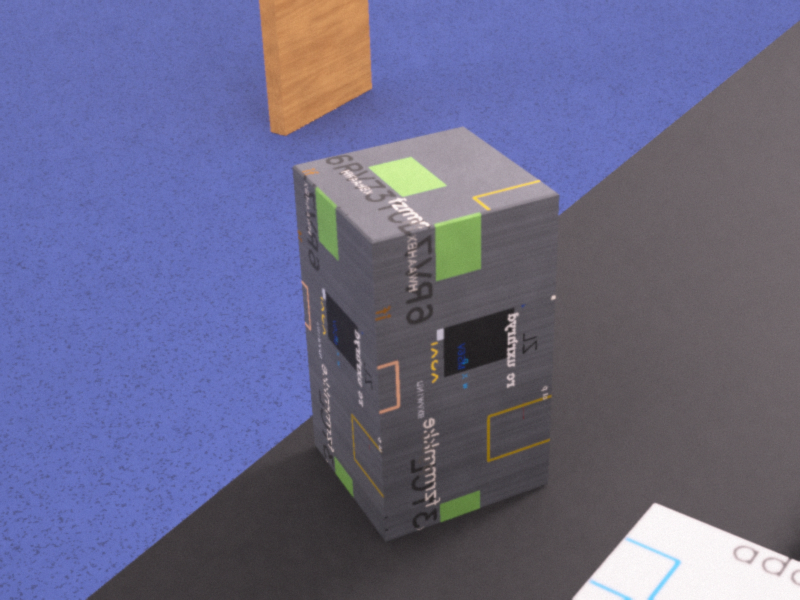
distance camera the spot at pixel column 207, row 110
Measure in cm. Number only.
308.3
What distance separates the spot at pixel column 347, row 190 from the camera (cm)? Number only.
46.1
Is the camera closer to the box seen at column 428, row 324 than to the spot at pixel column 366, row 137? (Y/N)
Y
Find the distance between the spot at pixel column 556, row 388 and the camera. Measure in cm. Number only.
58.4
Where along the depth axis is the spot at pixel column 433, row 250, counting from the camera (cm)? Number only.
44.1
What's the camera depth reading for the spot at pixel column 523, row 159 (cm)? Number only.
278.4
